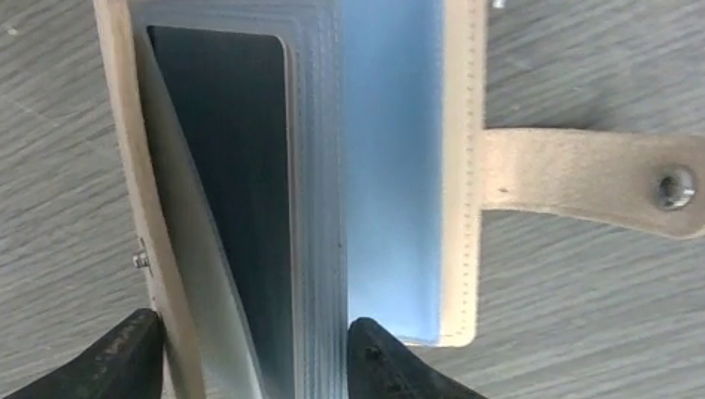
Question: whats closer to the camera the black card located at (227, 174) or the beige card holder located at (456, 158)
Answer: The black card.

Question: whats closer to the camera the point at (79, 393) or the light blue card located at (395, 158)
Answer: The point at (79, 393).

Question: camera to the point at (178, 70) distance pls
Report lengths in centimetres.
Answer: 13 centimetres.

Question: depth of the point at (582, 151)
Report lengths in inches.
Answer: 7 inches.

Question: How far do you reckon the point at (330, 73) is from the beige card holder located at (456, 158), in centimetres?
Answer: 6 centimetres.

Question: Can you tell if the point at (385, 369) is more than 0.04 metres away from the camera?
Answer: Yes.

